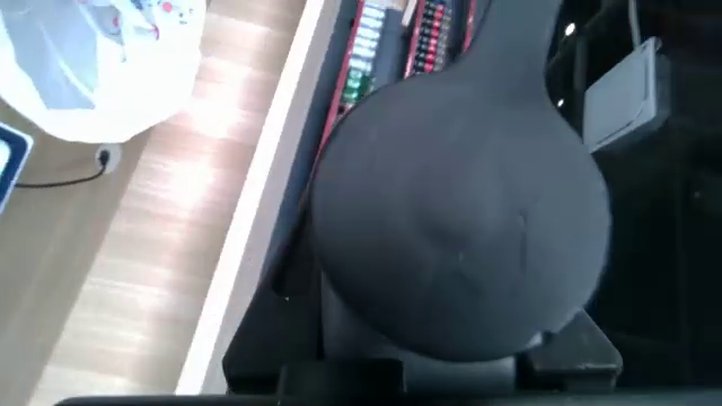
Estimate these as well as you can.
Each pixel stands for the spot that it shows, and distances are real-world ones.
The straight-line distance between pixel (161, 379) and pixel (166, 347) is 1.8 inches.
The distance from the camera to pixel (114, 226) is 24.2 inches.
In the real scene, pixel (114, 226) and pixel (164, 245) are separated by 3.6 inches, point to point.
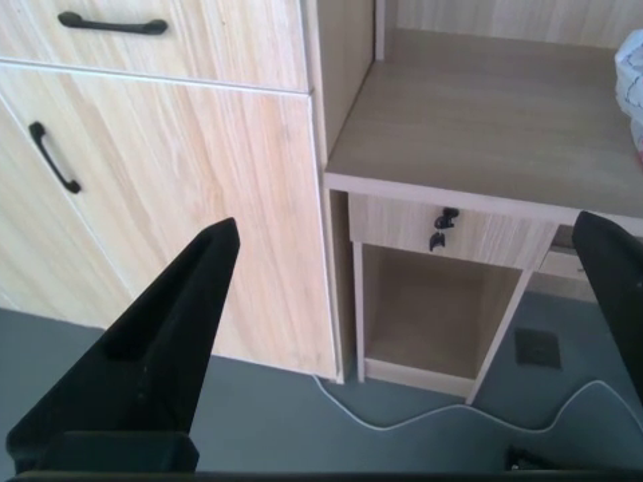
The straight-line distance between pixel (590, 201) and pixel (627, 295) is 20.0 inches.
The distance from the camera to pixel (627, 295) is 3.8 inches.
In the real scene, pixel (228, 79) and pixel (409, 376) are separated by 31.6 inches, point to point.
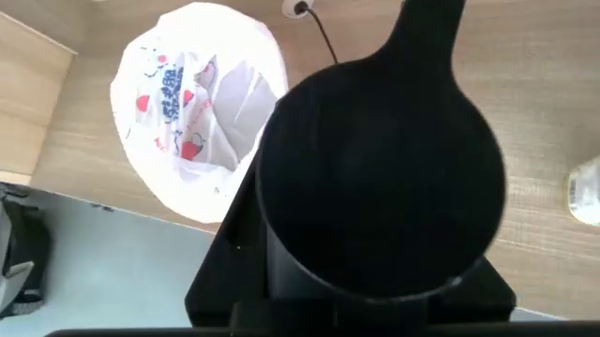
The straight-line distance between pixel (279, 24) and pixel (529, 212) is 17.9 inches.
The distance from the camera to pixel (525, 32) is 14.6 inches.
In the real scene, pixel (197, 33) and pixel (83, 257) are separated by 66.7 inches, point to point.
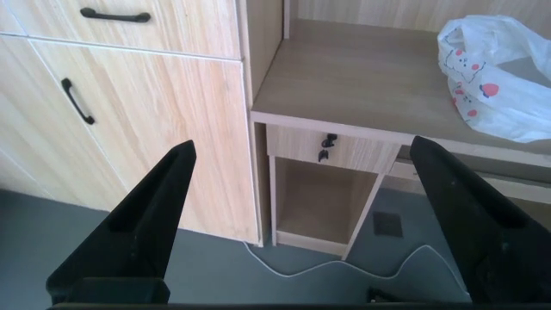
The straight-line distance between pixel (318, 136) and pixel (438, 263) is 32.4 inches.
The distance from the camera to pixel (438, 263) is 41.5 inches.
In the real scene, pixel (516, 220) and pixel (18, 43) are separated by 33.1 inches, point to point.
